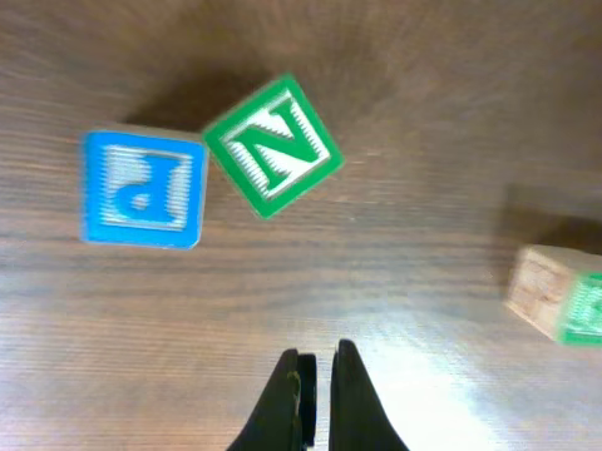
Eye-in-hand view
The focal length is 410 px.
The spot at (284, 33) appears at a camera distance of 13cm.
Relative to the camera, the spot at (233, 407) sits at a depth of 17cm.
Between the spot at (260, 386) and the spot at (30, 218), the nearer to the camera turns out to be the spot at (30, 218).
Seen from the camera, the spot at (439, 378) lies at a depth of 19cm.
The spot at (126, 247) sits 14cm from the camera.
